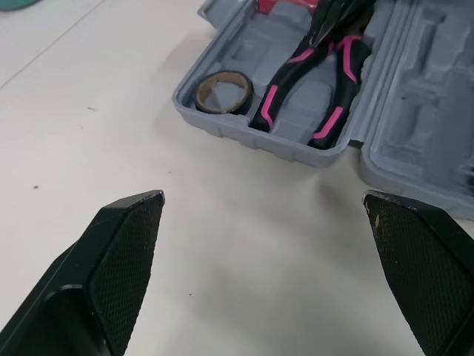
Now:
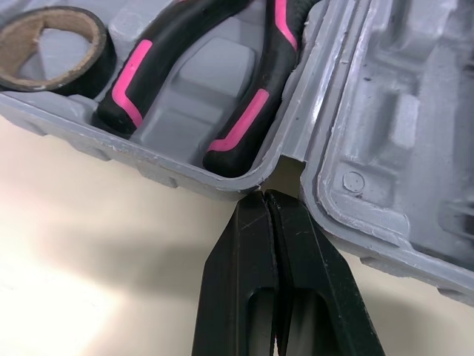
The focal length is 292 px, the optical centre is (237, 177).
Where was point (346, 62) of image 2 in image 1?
[386, 89]
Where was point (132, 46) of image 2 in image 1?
[265, 88]
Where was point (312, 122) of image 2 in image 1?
[367, 122]
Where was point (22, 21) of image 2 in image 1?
[208, 80]
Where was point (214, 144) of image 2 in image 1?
[314, 135]
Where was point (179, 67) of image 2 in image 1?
[288, 98]
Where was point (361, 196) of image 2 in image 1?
[396, 158]
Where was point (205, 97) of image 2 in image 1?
[303, 113]
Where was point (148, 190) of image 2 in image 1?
[273, 161]
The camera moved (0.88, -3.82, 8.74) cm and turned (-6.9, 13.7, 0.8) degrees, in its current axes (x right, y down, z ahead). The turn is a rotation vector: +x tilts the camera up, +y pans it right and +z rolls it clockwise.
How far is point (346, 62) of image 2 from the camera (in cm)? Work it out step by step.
Match in image 1: (386, 89)
Lens distortion: small
Without the rotation = (386, 89) rotated by (6.9, -13.7, -0.8) degrees = (309, 57)
Shift in x = 309 - 346 = -37 px
Pixels from centre = 309 - 237 = 72 px
Depth = (focal length · move right - pixels from centre · move ahead) / shift = (292 · 0.88 - 72 · 8.74) / (-37) = (256.96 - 629.28) / (-37) = -372.32 / (-37) = 10.1 cm
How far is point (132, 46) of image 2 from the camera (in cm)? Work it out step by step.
Match in image 1: (265, 88)
Lens distortion: small
Without the rotation = (265, 88) rotated by (6.9, -13.7, -0.8) degrees = (193, 47)
Shift in x = 193 - 132 = 61 px
Pixels from centre = 193 - 237 = -44 px
Depth = (focal length · move right - pixels from centre · move ahead) / shift = (292 · 0.88 - (-44) · 8.74) / 61 = (256.96 - (-384.56)) / 61 = 641.52 / 61 = 10.5 cm
